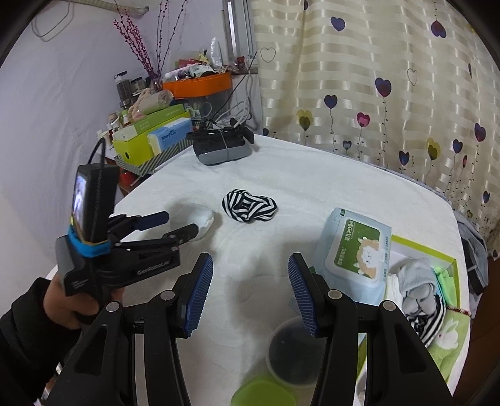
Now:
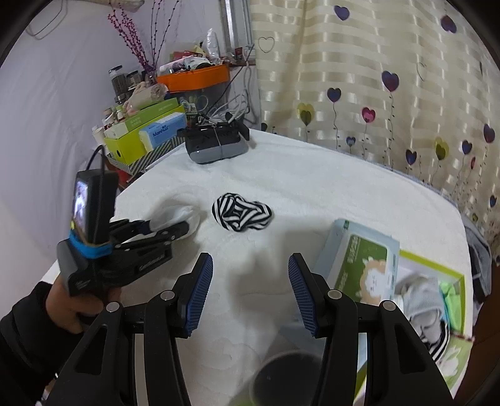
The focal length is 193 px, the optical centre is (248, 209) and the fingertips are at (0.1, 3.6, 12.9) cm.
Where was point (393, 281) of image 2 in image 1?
[386, 257]
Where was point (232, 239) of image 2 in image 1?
[241, 229]
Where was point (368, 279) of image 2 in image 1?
[364, 253]
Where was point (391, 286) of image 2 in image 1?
[384, 260]
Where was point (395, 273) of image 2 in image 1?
[388, 252]
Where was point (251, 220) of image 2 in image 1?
[258, 212]
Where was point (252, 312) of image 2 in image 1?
[255, 305]
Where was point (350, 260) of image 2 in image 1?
[347, 239]
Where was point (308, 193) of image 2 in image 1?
[308, 190]
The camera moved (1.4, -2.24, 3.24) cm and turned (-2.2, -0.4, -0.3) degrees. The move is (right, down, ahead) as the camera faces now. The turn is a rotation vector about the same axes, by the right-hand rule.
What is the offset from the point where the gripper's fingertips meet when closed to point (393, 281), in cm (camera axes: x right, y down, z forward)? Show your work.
Same point in image 1: (386, 257)
Lens distortion: too large to triangulate
Depth ~ 14.1 cm
Right of the camera ~ 14.3 cm
Down from the camera ~ 7.1 cm
Offset = (right, down, depth) - fingertips = (14.3, 7.1, 14.1) - (0.1, 3.6, 12.9) = (14.2, 3.5, 1.2) cm
Between the fingers? no
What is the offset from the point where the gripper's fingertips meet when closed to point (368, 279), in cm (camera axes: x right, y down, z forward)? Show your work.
Same point in image 1: (364, 253)
Lens distortion: too large to triangulate
Depth ~ 14.2 cm
Right of the camera ~ 10.9 cm
Down from the camera ~ 6.4 cm
Offset = (right, down, depth) - fingertips = (10.9, 6.4, 14.2) - (0.1, 3.6, 12.9) = (10.8, 2.8, 1.3) cm
Between the fingers? no
